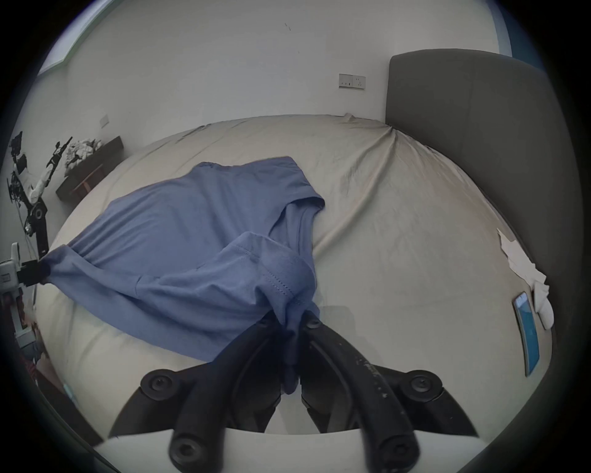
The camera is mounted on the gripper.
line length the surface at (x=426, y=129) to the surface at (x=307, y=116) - 67 cm
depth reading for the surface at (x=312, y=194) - 29 cm
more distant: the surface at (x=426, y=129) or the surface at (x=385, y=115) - the surface at (x=385, y=115)
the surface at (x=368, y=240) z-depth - 23 cm
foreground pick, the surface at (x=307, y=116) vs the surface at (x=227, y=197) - the surface at (x=227, y=197)
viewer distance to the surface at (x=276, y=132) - 63 cm
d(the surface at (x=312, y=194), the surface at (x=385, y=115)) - 116 cm
